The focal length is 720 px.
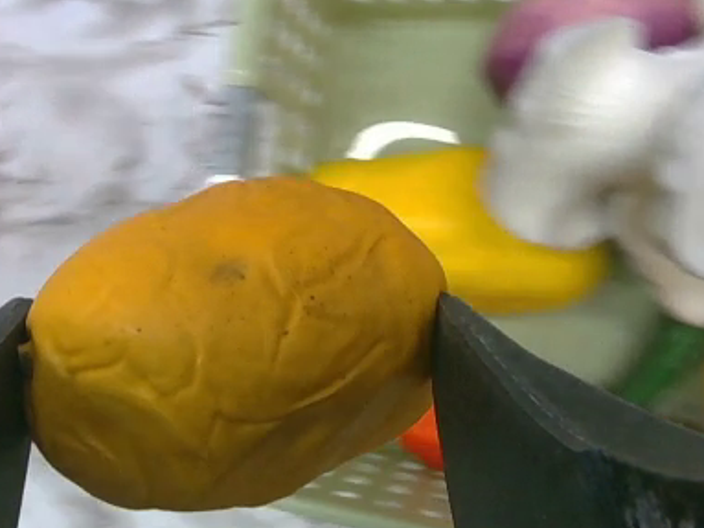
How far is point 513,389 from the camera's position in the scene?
99mm

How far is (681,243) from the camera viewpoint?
0.201 m

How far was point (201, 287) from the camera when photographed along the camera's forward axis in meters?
0.113

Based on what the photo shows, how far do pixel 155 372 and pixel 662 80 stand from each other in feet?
0.528

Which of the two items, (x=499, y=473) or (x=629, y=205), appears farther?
(x=629, y=205)

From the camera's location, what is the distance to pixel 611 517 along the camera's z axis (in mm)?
71

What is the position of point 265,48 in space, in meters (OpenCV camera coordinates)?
(-0.032, -0.080, 0.263)

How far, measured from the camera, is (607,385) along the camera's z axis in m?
0.303

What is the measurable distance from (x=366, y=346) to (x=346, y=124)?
0.737 feet

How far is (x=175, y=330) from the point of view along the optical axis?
0.109 meters

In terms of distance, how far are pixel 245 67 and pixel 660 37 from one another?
13.7 centimetres

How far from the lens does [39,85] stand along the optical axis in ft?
1.226

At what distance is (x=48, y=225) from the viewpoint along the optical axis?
36.9cm

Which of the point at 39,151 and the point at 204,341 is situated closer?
the point at 204,341

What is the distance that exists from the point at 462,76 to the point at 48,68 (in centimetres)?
22.1

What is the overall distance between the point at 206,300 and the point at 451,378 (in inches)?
1.80

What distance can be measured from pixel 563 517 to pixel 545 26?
19.9 cm

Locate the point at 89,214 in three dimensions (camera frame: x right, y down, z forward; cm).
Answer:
(-13.7, -2.6, 36.4)

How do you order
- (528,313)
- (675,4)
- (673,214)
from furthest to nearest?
1. (528,313)
2. (675,4)
3. (673,214)

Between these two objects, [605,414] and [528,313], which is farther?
[528,313]

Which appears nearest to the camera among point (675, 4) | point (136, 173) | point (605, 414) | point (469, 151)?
point (605, 414)

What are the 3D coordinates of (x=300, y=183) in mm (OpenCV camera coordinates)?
(-10, -16, 139)

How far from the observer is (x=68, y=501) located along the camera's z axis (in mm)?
360
